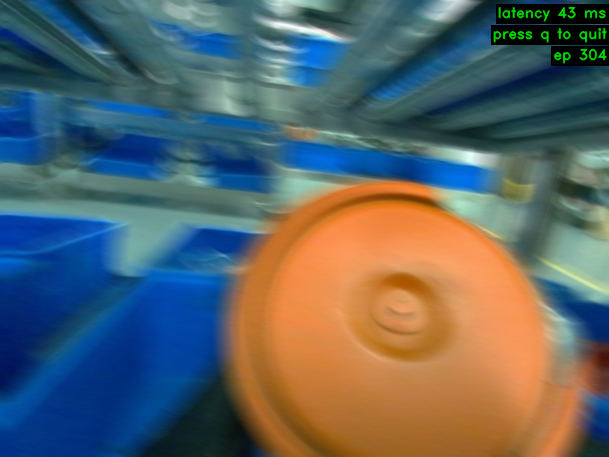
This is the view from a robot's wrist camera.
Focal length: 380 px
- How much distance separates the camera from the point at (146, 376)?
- It's about 54.2 centimetres away.
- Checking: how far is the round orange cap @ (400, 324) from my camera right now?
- That's 7.8 centimetres.
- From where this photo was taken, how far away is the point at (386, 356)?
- 7.7 centimetres.
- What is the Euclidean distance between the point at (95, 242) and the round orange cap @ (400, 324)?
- Somewhere around 91.4 centimetres.
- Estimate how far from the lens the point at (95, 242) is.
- I'd say 84.3 centimetres.
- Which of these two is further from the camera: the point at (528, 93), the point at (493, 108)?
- The point at (493, 108) is deeper.
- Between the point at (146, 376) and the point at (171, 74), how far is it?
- ~52.6 centimetres
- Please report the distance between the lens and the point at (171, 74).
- I'd say 70.4 centimetres.
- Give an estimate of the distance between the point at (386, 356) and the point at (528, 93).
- About 61.2 centimetres, straight-line.
